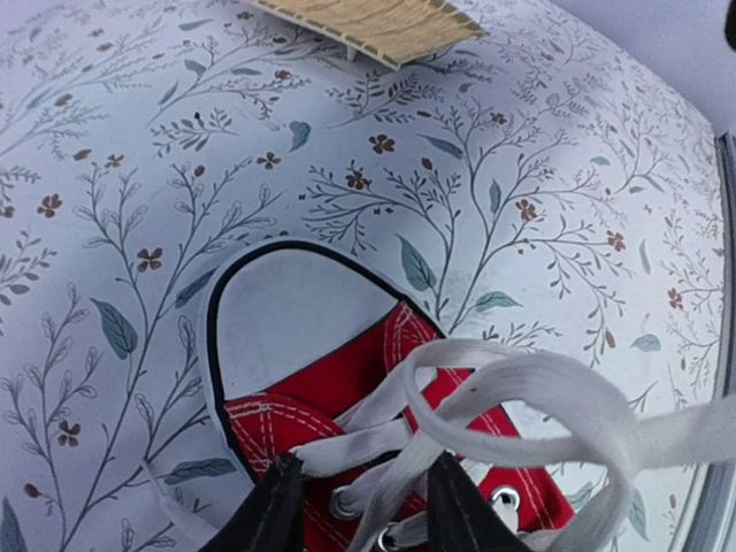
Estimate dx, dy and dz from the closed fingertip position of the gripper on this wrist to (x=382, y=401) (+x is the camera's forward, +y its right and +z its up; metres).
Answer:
(0.014, 0.005, 0.014)

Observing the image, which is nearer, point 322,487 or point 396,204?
point 322,487

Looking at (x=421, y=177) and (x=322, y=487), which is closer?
(x=322, y=487)

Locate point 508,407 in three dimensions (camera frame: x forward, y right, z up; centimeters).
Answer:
(16.0, 6.4, -6.1)

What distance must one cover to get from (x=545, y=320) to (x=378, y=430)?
0.406 ft

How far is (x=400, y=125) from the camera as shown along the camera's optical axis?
23.9 cm

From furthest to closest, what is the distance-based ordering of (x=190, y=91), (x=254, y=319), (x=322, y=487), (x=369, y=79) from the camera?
(x=369, y=79) → (x=190, y=91) → (x=254, y=319) → (x=322, y=487)

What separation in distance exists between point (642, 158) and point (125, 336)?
41.5 cm

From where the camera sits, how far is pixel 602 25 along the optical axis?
48.3 cm

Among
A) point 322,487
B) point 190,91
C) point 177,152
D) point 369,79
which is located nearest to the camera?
point 322,487

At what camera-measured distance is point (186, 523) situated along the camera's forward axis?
0.115m

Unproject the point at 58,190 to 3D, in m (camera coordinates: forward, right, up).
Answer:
(0.172, -0.174, 0.045)

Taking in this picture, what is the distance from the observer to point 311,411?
0.103 m

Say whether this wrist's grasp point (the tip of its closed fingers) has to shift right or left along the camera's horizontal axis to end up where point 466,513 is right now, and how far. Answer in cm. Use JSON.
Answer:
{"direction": "right", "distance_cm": 1.9}

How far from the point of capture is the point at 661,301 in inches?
8.28

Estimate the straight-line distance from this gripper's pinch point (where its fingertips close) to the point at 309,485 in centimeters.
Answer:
1.6

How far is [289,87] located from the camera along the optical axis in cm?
24.1

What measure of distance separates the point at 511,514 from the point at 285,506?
64 mm

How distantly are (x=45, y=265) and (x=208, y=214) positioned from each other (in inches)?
3.60

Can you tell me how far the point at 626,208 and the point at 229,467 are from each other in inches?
11.85

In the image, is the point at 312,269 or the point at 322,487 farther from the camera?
the point at 312,269

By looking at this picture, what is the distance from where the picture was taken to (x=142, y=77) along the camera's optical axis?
22.8cm

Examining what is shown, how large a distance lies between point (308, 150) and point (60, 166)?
154 millimetres

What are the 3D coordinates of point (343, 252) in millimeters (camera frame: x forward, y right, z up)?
(185, -10, 9)

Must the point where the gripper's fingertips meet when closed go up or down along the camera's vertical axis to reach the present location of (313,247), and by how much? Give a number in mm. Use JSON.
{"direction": "up", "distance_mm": 60}

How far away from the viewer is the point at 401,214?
20.2 centimetres

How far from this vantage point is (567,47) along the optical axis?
15.47 inches
